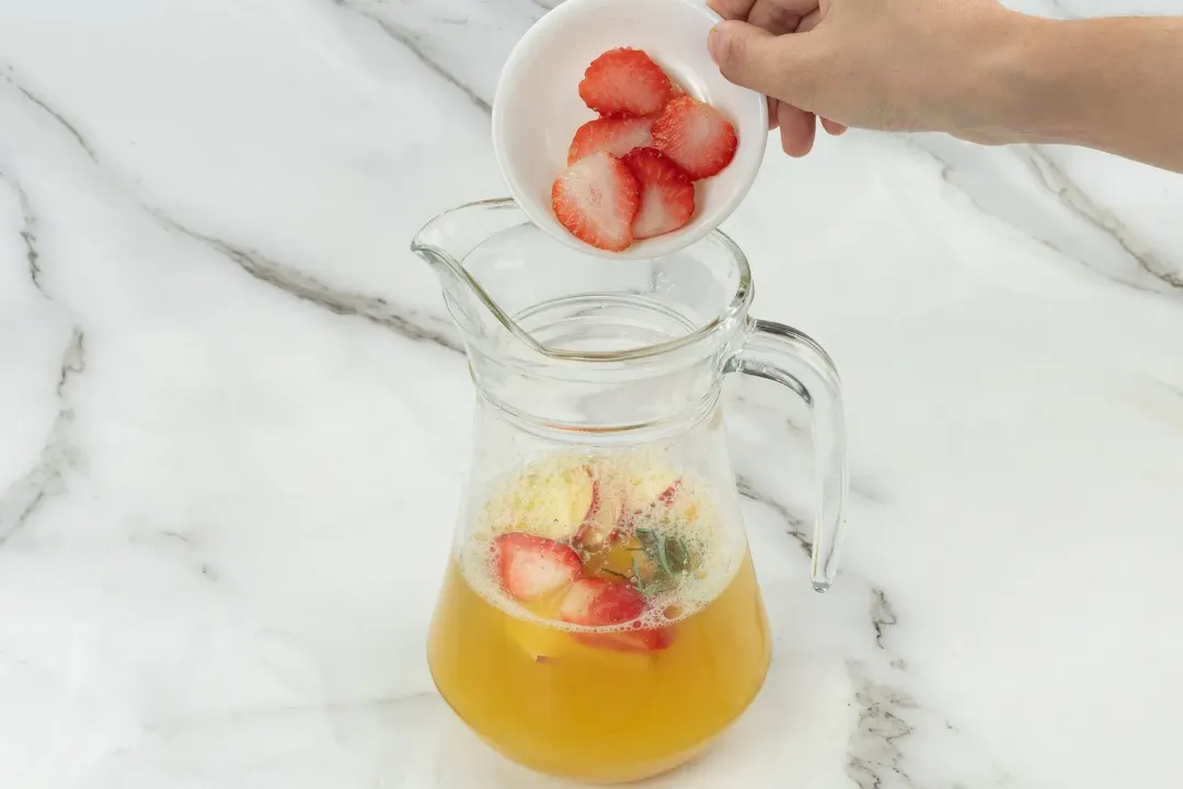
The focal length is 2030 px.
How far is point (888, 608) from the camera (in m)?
0.81
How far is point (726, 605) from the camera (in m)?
0.70
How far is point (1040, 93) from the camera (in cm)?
63.7
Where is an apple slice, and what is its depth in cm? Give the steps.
Location: (549, 503)
Edge pixels: (494, 519), (594, 489)
Size in pixels = √((594 - 494)² + (519 - 489)²) = 104 px
True size ≈ 3.6 cm
Depth = focal length · true size / size in pixels = 2030 · 3.6 / 104 = 70.3 cm
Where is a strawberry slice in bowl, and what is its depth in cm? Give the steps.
Location: (597, 202)
Edge pixels: (579, 160), (619, 251)
Size in pixels = √((619 - 579)² + (251 - 160)²) = 99 px
True size ≈ 3.3 cm
Depth = focal length · true size / size in pixels = 2030 · 3.3 / 99 = 67.7 cm
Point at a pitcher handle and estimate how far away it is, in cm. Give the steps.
Location: (828, 425)
Edge pixels: (779, 323), (828, 589)
Size in pixels = √((828 - 779)² + (589 - 323)²) = 270 px
True size ≈ 9.0 cm
Depth = focal length · true size / size in pixels = 2030 · 9.0 / 270 = 67.7 cm
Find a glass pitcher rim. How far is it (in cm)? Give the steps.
Location: (597, 356)
Edge pixels: (411, 248), (744, 313)
Size in pixels = √((744 - 411)² + (313 - 248)²) = 339 px
True size ≈ 10.9 cm
Depth = focal length · true size / size in pixels = 2030 · 10.9 / 339 = 65.3 cm
